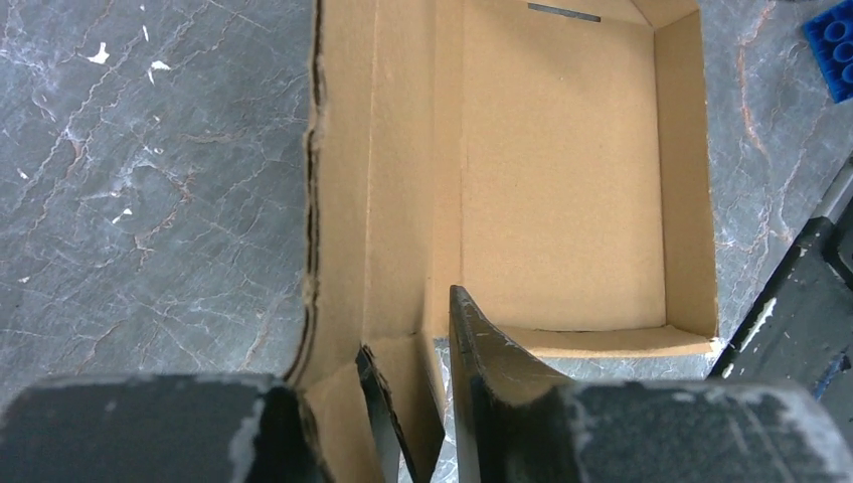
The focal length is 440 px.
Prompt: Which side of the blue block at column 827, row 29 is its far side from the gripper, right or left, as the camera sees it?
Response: right

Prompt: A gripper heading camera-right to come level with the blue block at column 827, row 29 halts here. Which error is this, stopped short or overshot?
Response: stopped short

